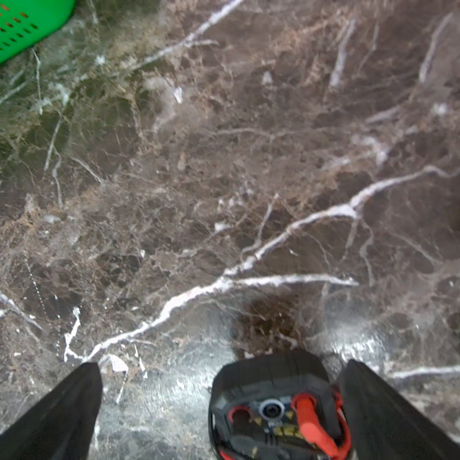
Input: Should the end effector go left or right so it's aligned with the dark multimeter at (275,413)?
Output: right
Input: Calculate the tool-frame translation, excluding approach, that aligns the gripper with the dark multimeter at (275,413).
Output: right 2.8 cm, down 5.2 cm
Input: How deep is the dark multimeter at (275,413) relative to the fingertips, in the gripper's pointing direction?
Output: 1.9 cm
